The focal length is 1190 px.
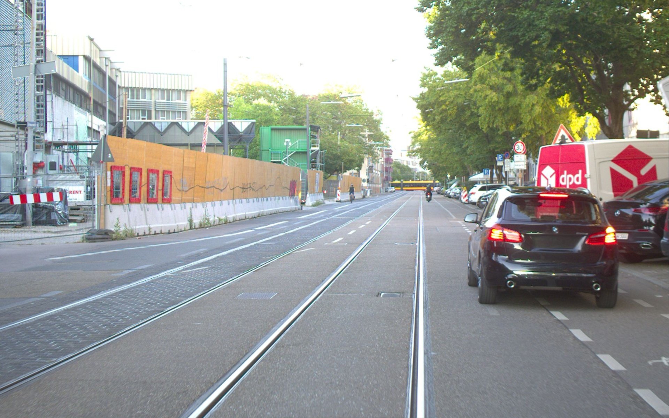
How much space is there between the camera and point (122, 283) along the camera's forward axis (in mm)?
18780

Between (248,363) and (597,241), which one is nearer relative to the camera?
(248,363)

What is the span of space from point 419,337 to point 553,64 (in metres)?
29.5

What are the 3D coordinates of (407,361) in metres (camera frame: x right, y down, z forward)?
(0.66, 1.36, 10.43)

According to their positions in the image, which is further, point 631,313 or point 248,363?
point 631,313

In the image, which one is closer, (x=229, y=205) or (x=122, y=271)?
(x=122, y=271)

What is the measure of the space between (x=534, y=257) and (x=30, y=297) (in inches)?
281

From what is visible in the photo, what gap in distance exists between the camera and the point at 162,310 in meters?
14.8

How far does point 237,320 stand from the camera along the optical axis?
1342 centimetres

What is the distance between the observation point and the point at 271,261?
24.0m

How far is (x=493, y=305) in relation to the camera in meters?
15.3

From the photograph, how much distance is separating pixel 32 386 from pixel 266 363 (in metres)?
2.20

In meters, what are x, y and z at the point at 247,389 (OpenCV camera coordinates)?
(-0.63, 1.37, 8.90)

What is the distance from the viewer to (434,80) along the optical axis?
69686 mm

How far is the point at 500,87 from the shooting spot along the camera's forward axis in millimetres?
55494

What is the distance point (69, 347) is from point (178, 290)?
614 cm

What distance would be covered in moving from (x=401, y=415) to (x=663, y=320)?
691cm

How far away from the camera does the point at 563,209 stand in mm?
15028

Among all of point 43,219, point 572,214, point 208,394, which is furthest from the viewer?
point 43,219

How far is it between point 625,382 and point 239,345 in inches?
144

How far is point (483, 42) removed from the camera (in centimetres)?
3654

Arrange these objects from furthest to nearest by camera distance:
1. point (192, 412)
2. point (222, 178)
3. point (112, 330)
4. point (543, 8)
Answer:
1. point (222, 178)
2. point (543, 8)
3. point (112, 330)
4. point (192, 412)

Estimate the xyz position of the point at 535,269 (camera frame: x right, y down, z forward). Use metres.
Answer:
(2.54, 0.80, 14.88)
